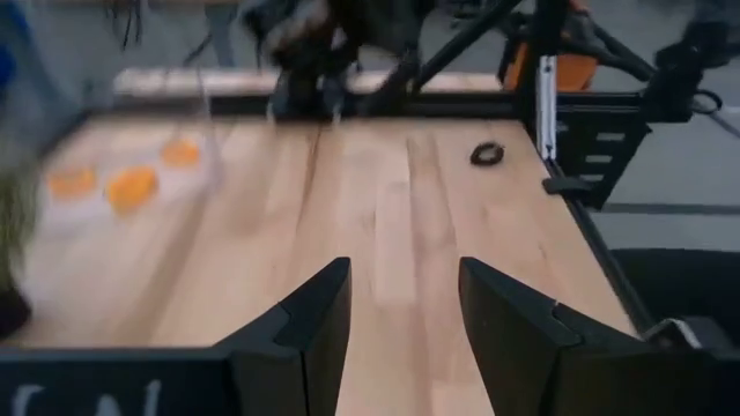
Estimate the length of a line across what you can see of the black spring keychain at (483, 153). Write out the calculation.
Physical size ≈ 4.6 cm
Opposite edges: (472, 153), (503, 153)
Size in pixels = 503 - 472 = 31 px
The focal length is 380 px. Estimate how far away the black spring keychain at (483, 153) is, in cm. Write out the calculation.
Distance from the camera = focal length * physical size / size in pixels = 380 * 4.6 / 31 = 56.4 cm
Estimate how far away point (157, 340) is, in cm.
33.7
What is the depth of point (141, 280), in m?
0.385
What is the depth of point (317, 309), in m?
0.072
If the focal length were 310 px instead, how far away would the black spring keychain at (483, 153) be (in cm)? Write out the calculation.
Distance from the camera = focal length * physical size / size in pixels = 310 * 4.6 / 31 = 46.0 cm
